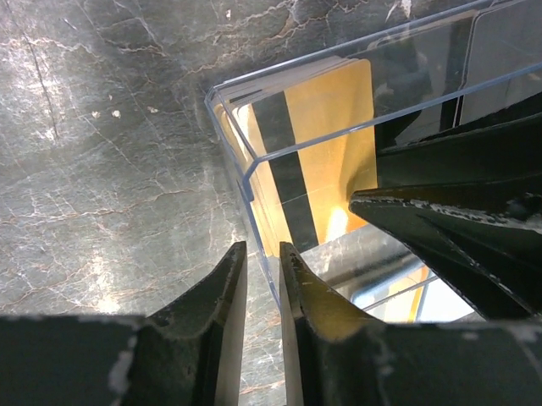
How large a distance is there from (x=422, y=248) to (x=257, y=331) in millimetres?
141

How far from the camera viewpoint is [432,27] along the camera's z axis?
0.162m

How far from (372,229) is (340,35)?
0.401 ft

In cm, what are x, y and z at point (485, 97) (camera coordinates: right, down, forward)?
(11.4, -5.6, 19.4)

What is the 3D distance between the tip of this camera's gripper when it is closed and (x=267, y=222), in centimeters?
2.5

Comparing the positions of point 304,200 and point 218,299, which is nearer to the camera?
point 218,299

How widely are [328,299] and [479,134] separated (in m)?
0.091

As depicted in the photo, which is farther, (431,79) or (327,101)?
(431,79)

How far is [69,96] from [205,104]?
49 millimetres

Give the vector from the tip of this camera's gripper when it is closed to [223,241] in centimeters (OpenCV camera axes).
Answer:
(-2.2, 0.1, 4.5)

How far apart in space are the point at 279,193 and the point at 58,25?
10.1 cm

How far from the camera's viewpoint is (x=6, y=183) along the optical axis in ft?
0.457

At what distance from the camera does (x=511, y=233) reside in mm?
121

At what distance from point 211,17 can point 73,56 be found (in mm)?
49

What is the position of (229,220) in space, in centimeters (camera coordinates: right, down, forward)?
(-2.1, 0.9, 18.7)

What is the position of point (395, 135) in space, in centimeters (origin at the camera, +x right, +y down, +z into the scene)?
(6.2, -3.4, 18.4)

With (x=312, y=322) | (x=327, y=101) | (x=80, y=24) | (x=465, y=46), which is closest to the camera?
(x=312, y=322)

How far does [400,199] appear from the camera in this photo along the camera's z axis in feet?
0.467

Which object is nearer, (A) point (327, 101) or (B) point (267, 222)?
(A) point (327, 101)

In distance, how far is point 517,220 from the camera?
100mm

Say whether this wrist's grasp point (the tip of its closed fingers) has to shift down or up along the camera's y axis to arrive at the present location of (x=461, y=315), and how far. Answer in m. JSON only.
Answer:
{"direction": "down", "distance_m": 0.081}

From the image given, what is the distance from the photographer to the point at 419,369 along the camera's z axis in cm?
3.1

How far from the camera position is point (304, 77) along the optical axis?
14.6 cm

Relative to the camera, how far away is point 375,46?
0.157 metres

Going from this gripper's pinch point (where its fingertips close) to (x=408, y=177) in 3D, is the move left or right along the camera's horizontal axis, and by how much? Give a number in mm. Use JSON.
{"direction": "right", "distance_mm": 67}

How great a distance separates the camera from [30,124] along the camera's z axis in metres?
0.130

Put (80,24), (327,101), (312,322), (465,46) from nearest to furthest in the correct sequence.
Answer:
(312,322) < (80,24) < (327,101) < (465,46)
